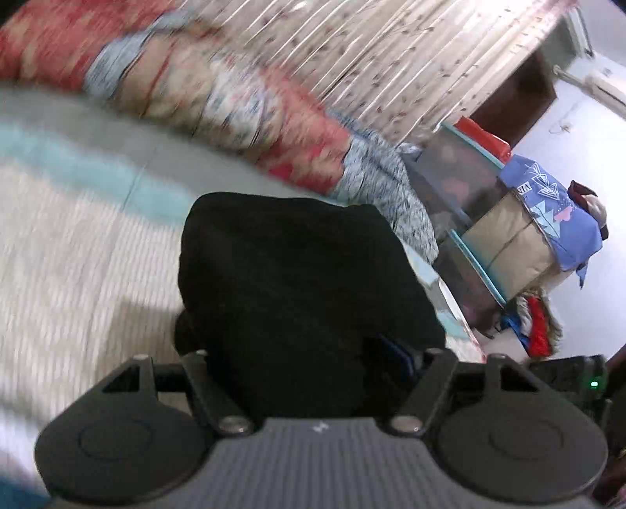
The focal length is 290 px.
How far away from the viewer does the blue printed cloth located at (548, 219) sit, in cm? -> Around 74.2cm.
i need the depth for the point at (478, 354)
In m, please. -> About 0.706m from the camera.
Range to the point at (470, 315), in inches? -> It's roughly 36.9in from the lens.
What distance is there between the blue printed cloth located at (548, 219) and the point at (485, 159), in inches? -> Just about 16.8in.
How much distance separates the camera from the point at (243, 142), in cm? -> Maybe 57.4cm.
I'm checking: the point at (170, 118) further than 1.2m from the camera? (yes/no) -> no
